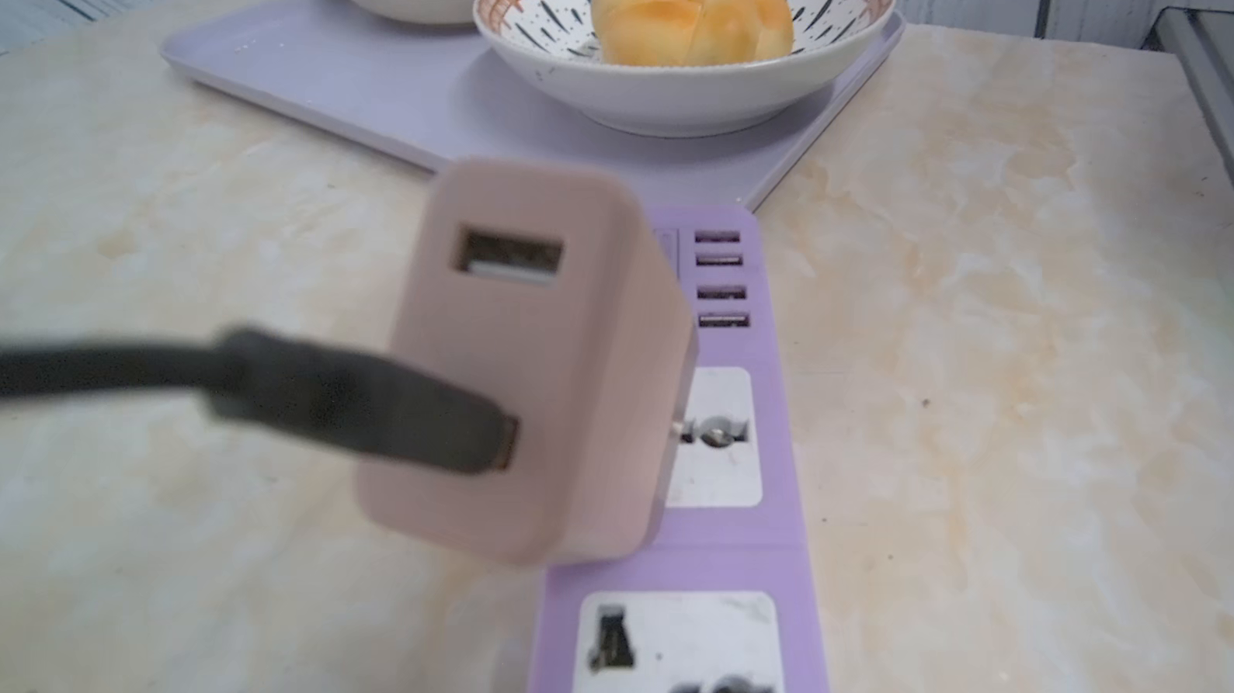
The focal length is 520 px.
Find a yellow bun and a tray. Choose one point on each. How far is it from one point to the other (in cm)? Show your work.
Yellow bun: pixel (647, 32), depth: about 23.1 cm
Tray: pixel (408, 90), depth: about 26.7 cm
Gap in the image plane: about 12.3 cm
Depth gap = 26.7 - 23.1 = 3.6 cm
Distance = sqrt(gap in the image plane^2 + depth gap^2) = sqrt(12.3^2 + 3.6^2) = 12.8 cm
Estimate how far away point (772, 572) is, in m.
0.085
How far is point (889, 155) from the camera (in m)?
0.232
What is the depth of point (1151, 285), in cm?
18.2
